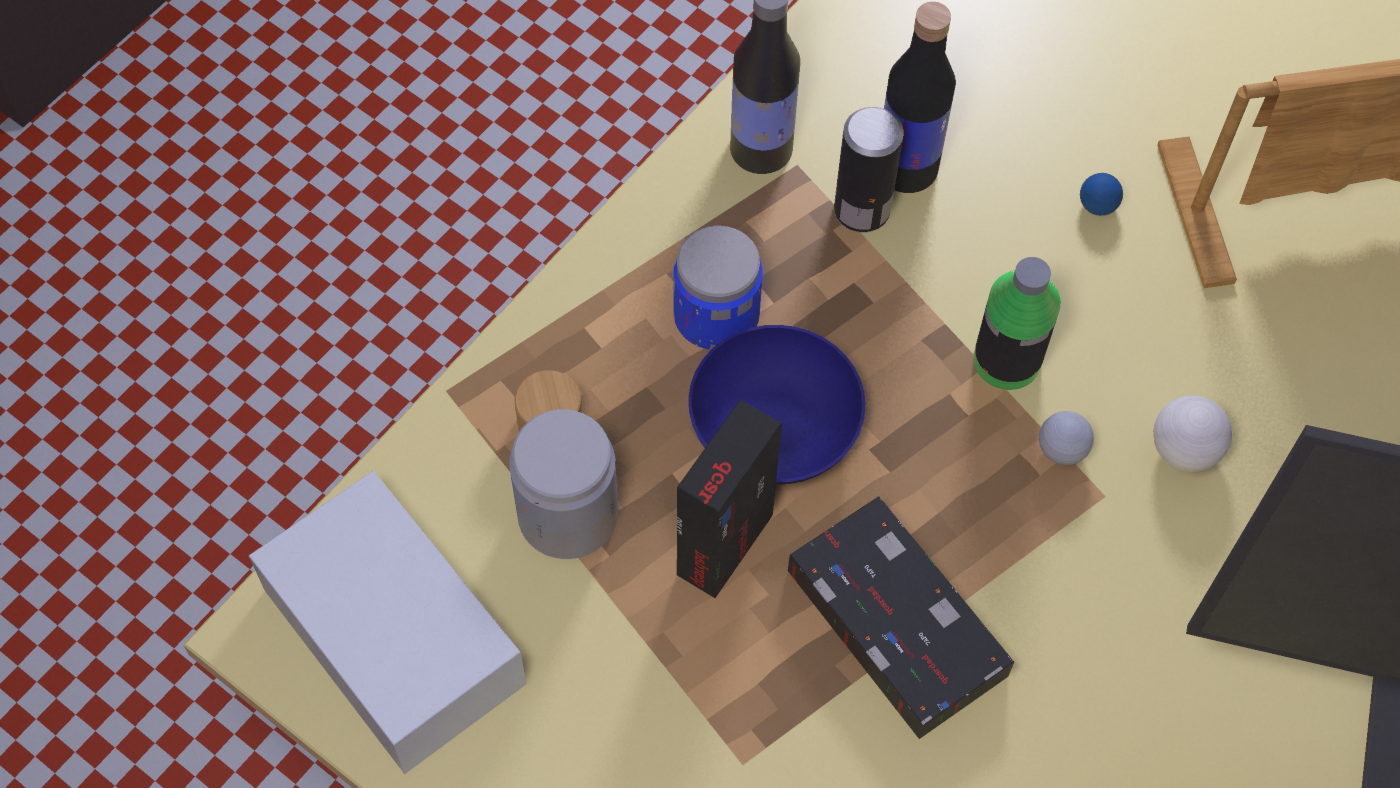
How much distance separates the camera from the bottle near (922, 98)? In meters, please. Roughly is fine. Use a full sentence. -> The distance from the camera to the bottle near (922, 98) is 1.9m.
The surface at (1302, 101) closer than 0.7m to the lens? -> Nope.
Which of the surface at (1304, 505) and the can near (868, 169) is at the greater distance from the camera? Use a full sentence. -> Of the surface at (1304, 505) and the can near (868, 169), the one sitting further away is the can near (868, 169).
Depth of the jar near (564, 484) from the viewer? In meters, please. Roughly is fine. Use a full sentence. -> The z-distance from the camera to the jar near (564, 484) is 1.7m.
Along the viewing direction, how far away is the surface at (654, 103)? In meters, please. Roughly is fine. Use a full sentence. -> From where the picture was taken, the surface at (654, 103) is about 2.9m away.
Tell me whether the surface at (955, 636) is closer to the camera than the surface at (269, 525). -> Yep.
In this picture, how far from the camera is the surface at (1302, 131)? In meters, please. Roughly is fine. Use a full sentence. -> The distance between the lens and the surface at (1302, 131) is 1.9m.
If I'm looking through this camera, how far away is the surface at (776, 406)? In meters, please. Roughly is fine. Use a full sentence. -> Looking through the camera, the surface at (776, 406) is about 1.9m away.
